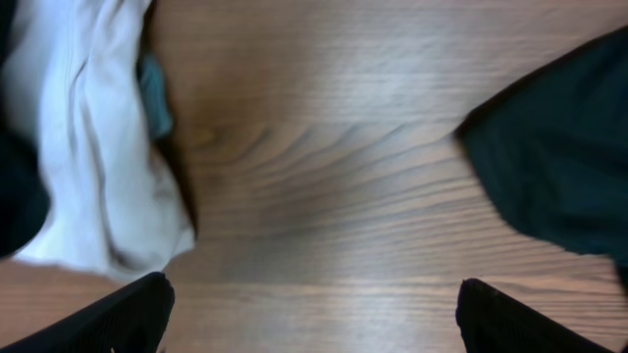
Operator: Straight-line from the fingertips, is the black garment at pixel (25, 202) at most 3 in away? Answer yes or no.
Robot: no
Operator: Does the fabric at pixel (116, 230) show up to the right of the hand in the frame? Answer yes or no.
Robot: no
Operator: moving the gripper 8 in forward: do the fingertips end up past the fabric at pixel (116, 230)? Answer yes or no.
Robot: yes
